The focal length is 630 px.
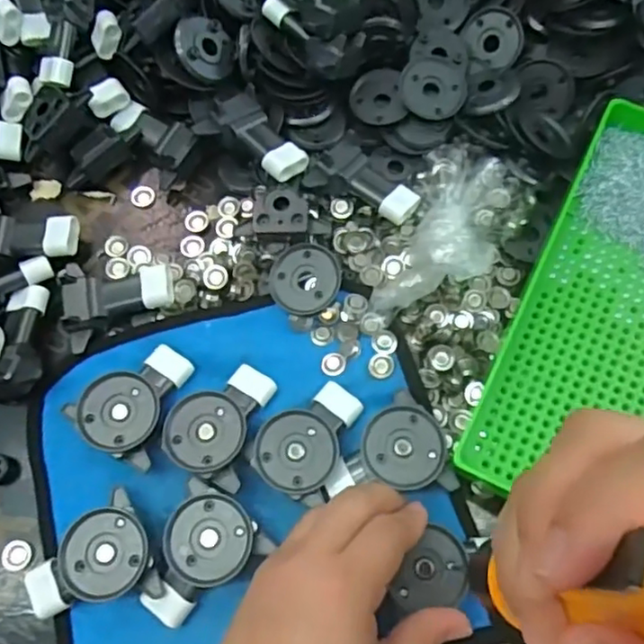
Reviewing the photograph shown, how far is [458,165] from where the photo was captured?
387 mm

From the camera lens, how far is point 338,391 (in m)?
0.353

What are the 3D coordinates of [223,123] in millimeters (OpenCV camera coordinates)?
(-60, -122, 386)

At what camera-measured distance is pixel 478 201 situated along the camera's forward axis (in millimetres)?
383

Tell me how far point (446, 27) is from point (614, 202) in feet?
0.535

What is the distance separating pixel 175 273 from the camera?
38.8 centimetres

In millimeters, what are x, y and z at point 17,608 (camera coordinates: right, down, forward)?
(-159, 149, 328)

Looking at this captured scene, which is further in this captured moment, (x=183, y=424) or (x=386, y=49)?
(x=386, y=49)

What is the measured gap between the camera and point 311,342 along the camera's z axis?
377mm

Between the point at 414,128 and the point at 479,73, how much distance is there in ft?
0.212

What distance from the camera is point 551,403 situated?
13.65 inches

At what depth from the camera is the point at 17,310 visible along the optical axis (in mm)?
372

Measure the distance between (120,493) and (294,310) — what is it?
137 mm

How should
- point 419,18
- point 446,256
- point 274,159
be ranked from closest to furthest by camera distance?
1. point 446,256
2. point 274,159
3. point 419,18

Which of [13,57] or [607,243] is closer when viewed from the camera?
[607,243]

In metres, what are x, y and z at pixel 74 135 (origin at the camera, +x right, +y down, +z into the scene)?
(-0.157, -0.118, 0.398)

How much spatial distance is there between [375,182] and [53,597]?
29.1cm

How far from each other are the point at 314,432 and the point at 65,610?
15.7cm

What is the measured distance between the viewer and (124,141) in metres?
0.407

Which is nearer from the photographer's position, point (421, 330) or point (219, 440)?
point (219, 440)

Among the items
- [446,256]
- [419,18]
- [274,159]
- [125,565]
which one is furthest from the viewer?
[419,18]

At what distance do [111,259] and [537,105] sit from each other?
0.292 metres

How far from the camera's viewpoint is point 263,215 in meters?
0.375
